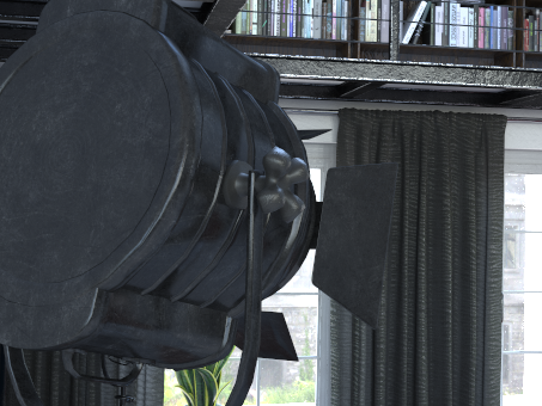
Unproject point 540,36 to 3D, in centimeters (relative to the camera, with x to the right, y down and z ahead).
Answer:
(144, -89, 553)

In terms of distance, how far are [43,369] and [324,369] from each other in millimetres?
1442

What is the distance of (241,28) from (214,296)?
4.27 metres

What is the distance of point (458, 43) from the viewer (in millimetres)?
5448

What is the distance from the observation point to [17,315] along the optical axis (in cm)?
105

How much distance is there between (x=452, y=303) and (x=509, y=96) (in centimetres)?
116

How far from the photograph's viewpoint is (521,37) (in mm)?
5512

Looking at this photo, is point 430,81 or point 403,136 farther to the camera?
point 403,136

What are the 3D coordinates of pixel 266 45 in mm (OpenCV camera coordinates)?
(-24, -822, 5553)

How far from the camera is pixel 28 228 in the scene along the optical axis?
1.07 m

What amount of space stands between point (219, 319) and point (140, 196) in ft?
0.70

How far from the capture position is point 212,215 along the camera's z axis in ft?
3.41

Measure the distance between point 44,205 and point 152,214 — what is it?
141mm

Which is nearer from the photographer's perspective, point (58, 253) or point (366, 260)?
point (58, 253)

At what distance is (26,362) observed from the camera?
5306mm

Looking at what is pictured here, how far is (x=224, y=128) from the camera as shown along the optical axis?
3.45 ft

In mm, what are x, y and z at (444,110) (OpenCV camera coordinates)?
(944, -506, 5716)

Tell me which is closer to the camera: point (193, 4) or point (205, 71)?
point (205, 71)

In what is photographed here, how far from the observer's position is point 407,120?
220 inches

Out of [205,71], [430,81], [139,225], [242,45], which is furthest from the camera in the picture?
[242,45]

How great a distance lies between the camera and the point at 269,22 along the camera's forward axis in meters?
5.31

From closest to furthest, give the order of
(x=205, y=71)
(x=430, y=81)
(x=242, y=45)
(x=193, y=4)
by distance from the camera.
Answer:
1. (x=205, y=71)
2. (x=193, y=4)
3. (x=430, y=81)
4. (x=242, y=45)

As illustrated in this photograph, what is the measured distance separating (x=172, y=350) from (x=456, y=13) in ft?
15.1
